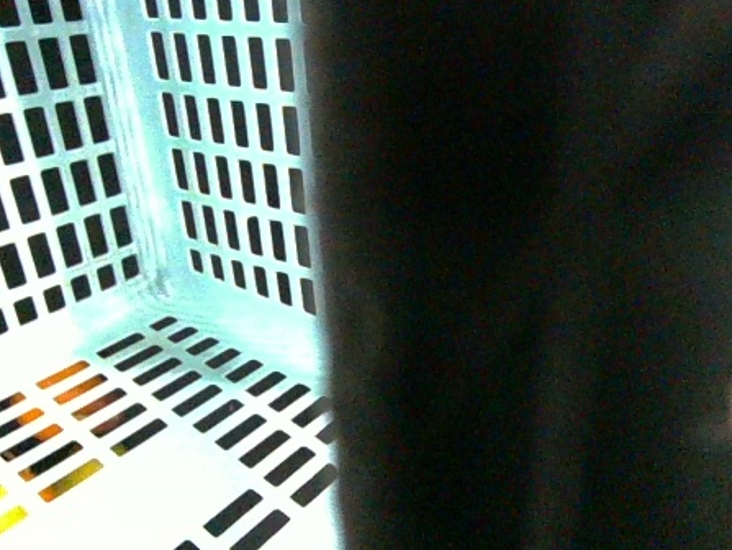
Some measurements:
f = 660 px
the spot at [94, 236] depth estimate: 336 millimeters
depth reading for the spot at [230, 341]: 342 millimeters
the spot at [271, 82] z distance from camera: 284 millimeters
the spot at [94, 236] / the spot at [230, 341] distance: 85 millimeters
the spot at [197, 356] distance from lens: 335 millimeters
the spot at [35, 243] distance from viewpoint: 321 millimeters
